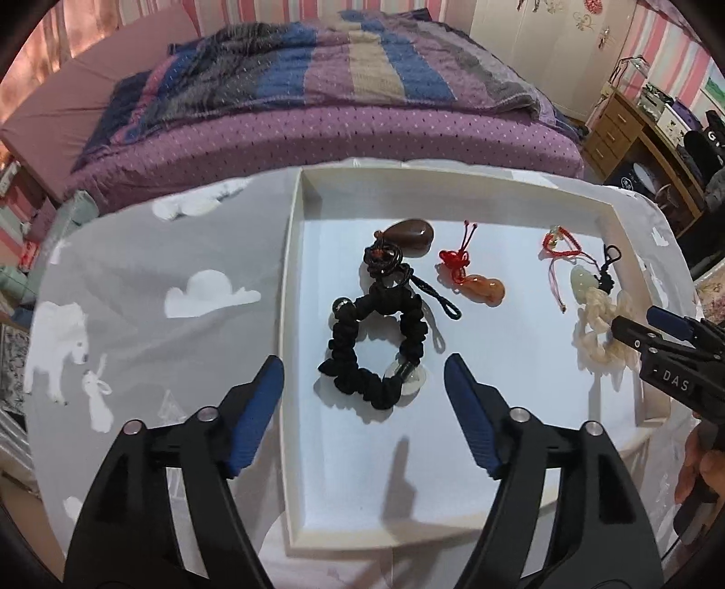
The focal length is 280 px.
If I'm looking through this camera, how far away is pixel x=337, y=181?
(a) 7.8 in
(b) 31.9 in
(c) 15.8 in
(a) 7.8 in
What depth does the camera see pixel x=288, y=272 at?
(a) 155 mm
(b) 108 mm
(a) 155 mm
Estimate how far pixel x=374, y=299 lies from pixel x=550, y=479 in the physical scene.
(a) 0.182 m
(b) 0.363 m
(a) 0.182 m
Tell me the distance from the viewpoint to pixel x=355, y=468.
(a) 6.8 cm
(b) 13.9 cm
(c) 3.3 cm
(b) 13.9 cm
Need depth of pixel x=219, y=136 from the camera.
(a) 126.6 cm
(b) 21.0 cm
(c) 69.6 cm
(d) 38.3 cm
(c) 69.6 cm
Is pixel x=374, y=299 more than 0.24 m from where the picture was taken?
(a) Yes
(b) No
(b) No
